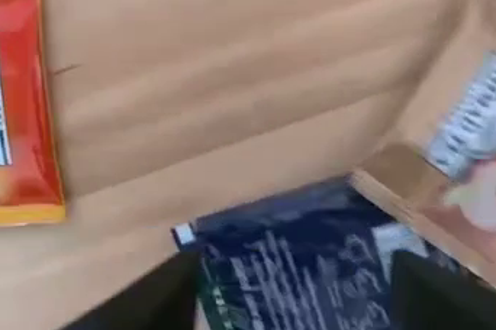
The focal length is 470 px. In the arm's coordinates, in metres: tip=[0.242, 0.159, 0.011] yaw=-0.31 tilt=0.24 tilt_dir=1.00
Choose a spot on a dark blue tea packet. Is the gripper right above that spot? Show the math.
Dark blue tea packet: at (298, 248)
Spot straight below the gripper: (288, 255)
Gap right in the picture ≈ 0.003 m
Gap up in the picture ≈ 0.001 m
Picture right, in the arm's axes = (cos(yaw), sin(yaw)) = (cos(-0.31), sin(-0.31)) = (0.952, -0.305)
Picture up, in the arm's axes = (-sin(yaw), cos(yaw)) = (0.305, 0.952)
Move = gap right · picture right + gap up · picture up = 0.003 · (0.952, -0.305) + 0.001 · (0.305, 0.952) = (0.003, 0.000) m
Target = tip + move = (0.242, 0.159) + (0.003, 0.000) = (0.245, 0.159) m
Length of the move = √(0.003² + 0.000²) = 0.003 m
Lined up (within 0.02 m)? 0.003 < 0.02, so yes
